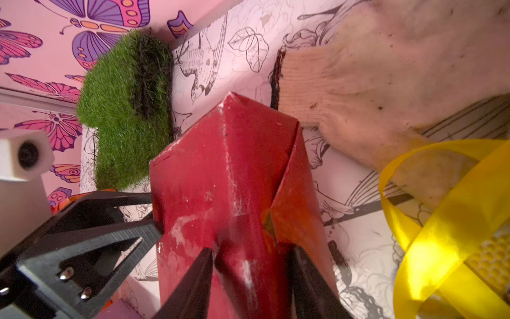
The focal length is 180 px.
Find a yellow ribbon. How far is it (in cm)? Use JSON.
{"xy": [459, 221], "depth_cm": 9.4}
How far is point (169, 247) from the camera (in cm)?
14.1
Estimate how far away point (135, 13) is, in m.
0.278
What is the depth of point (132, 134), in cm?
34.3
